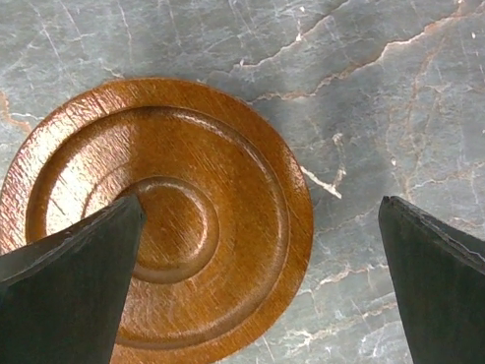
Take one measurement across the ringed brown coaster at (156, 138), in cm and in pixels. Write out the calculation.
True span ≈ 10.8 cm
Edge pixels: (58, 108), (269, 325)
Span in the image = √((269 − 58)² + (325 − 108)²) = 303 px
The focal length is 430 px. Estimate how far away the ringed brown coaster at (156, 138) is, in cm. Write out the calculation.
Depth = focal length × true span ÷ span in the image = 430 × 10.8 ÷ 303 = 15.3 cm
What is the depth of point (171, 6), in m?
0.147
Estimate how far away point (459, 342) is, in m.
0.089
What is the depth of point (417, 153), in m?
0.166
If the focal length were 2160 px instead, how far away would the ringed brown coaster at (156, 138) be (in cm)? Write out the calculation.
Depth = focal length × true span ÷ span in the image = 2160 × 10.8 ÷ 303 = 77.0 cm
